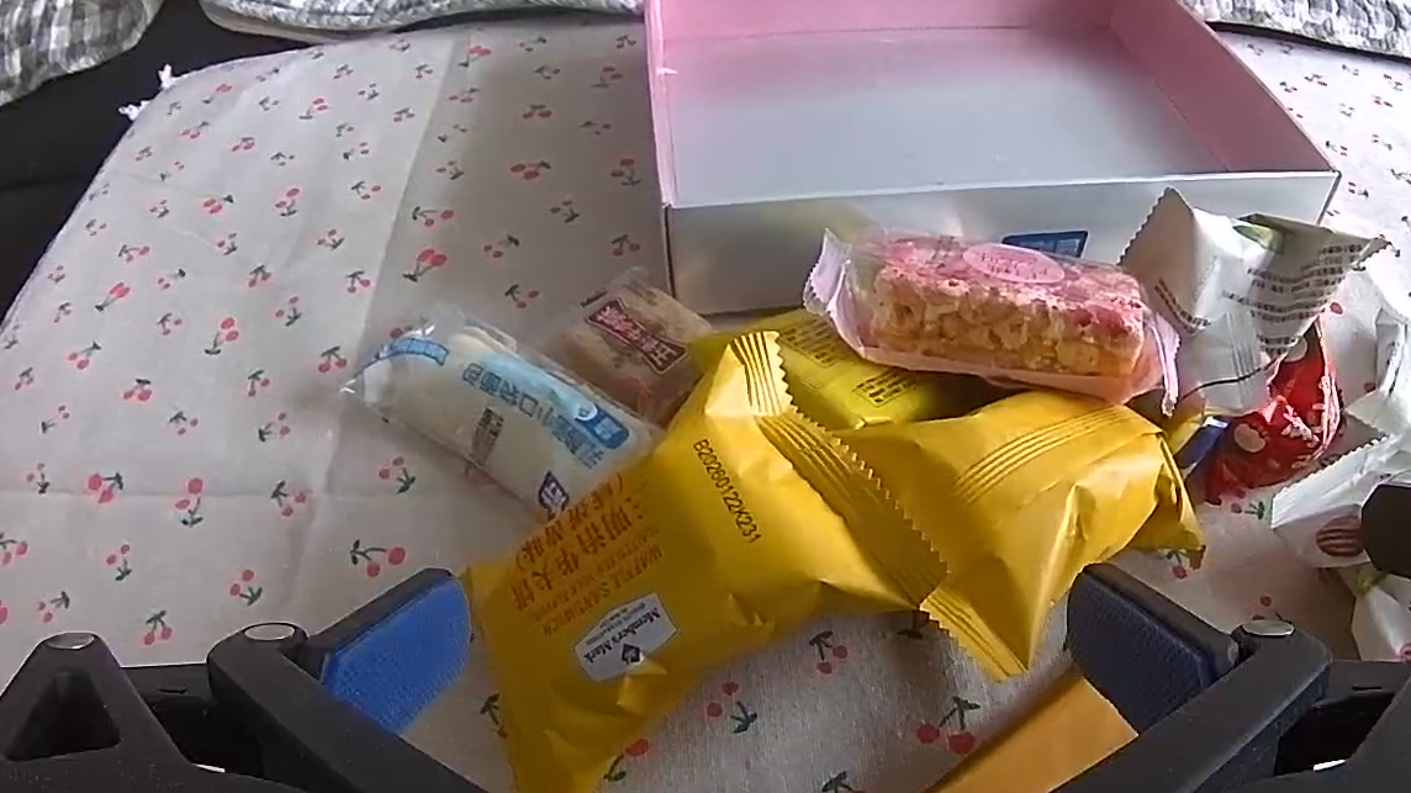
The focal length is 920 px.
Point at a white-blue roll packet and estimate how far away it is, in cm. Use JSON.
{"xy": [493, 414], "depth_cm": 26.2}
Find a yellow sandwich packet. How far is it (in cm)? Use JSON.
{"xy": [722, 575], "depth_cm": 17.8}
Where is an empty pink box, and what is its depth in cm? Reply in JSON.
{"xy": [968, 106], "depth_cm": 39.8}
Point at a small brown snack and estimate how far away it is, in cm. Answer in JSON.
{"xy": [635, 334], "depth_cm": 28.4}
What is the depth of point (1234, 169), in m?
0.36
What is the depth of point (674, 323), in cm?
28.8
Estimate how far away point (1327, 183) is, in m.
0.30
